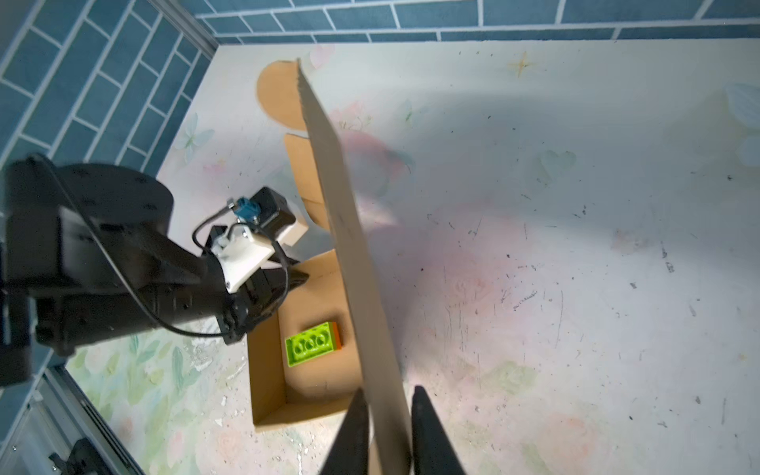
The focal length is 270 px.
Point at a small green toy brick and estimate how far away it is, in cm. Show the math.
Location: (318, 340)
Edges: (286, 352), (339, 333)
Apparent size = sqrt((339 - 286)^2 + (352 - 333)^2) = 56 px
Real size: about 7.1 cm
Depth = focal length * real size / apparent size = 270 * 7.1 / 56 = 34.2 cm
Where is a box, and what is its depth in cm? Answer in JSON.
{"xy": [307, 391], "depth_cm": 32.9}
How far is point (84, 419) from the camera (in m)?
0.466
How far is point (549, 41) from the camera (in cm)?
33.4
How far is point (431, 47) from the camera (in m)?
0.396
